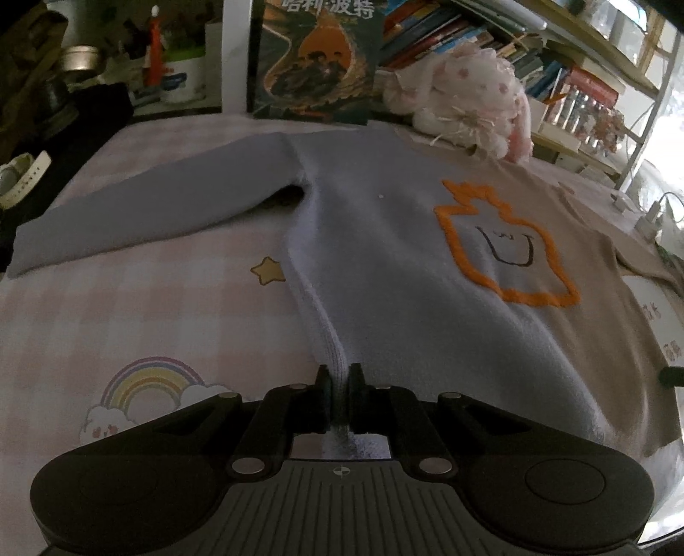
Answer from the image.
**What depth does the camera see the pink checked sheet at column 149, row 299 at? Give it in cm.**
18 centimetres

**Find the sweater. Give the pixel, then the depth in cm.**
column 384, row 256, 22 centimetres

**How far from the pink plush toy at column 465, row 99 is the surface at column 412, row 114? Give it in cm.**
9 centimetres

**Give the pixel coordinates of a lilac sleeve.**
column 149, row 205

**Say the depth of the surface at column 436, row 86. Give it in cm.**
38 centimetres

